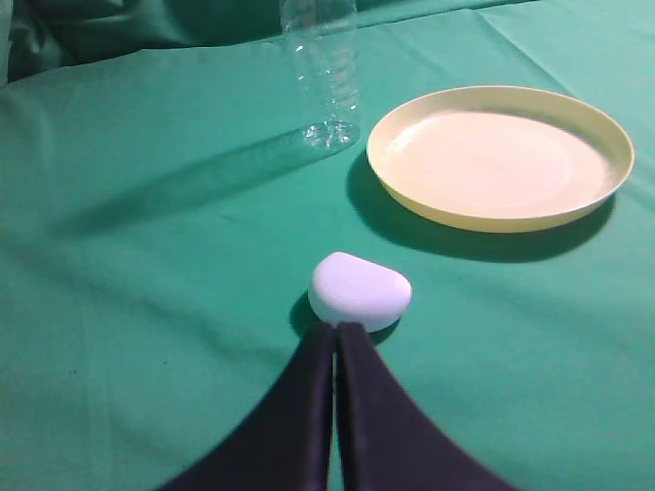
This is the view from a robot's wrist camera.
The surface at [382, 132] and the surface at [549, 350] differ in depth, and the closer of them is the surface at [549, 350].
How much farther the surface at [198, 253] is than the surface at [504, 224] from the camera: 4.9 centimetres.
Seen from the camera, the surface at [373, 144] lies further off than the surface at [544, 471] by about 18.1 centimetres.
